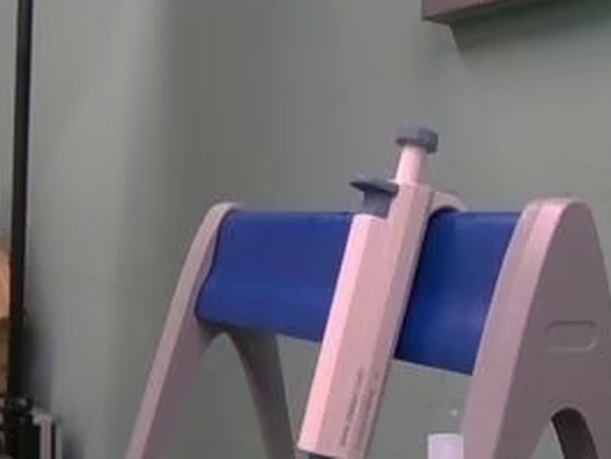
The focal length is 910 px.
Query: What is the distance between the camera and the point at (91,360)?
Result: 1.70 meters.
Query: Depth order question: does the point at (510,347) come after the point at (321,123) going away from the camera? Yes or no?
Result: No.
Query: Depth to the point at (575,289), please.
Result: 0.34 meters.
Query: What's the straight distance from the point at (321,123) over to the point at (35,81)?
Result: 1.02 meters.
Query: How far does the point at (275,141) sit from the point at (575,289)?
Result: 0.90 meters.
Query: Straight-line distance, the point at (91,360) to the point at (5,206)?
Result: 0.60 meters.
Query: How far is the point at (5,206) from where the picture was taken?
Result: 2.14 meters.
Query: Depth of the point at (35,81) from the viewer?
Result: 1.96 meters.
